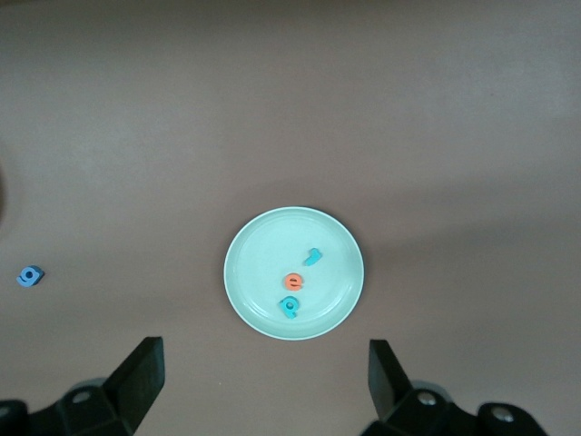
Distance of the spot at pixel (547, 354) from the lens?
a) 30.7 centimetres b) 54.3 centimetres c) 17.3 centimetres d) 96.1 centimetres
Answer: b
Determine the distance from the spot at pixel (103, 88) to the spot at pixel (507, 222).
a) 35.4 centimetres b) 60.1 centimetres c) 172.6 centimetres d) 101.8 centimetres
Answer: b
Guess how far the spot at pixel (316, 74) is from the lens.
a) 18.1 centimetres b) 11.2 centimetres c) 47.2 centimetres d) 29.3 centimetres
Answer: c
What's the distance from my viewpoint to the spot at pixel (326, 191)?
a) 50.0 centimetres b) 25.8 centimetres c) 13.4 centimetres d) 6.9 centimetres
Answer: a
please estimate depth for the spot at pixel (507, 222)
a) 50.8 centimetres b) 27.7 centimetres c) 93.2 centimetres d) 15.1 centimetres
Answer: a
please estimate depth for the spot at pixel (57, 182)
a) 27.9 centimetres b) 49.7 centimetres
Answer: b
